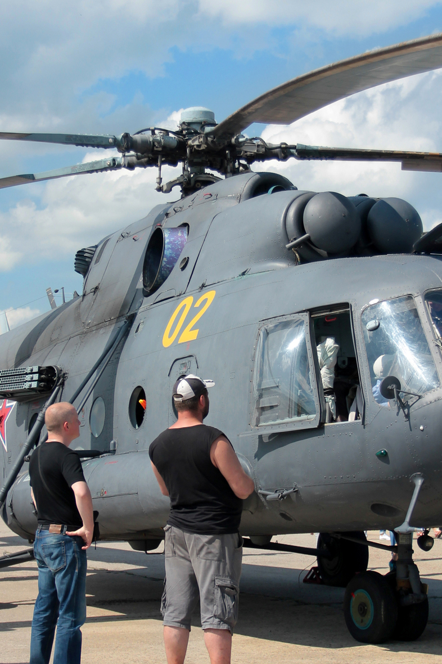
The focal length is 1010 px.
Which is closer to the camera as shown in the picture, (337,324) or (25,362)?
(337,324)

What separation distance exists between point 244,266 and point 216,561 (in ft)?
10.5

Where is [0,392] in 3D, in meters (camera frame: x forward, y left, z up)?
(10.93, 2.38, -0.65)

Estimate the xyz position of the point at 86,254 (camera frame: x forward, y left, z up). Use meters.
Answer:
(11.14, 1.47, 0.85)

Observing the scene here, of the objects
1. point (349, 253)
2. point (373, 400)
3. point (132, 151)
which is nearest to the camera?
point (373, 400)

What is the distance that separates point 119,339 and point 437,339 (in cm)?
387

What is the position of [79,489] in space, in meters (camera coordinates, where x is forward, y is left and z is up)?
(6.02, 0.84, -0.94)

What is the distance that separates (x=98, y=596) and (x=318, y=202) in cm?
531

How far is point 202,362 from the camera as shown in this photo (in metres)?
8.17

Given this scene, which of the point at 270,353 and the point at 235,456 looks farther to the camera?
the point at 270,353

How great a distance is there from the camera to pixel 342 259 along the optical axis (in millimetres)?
7608

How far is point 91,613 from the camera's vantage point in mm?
9840

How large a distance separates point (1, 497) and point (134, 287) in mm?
2525

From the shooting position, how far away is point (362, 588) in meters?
7.57

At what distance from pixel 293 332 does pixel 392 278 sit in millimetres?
812

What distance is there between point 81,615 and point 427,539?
2.59 metres

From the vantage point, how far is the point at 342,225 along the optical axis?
26.2ft

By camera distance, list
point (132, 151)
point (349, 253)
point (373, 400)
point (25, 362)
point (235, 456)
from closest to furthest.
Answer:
point (235, 456) < point (373, 400) < point (349, 253) < point (132, 151) < point (25, 362)

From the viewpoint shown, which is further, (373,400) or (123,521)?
(123,521)

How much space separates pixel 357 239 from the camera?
8127 millimetres

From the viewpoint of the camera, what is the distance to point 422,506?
6.56 m

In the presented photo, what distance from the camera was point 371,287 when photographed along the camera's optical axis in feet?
23.5

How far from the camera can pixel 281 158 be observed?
9.76 m
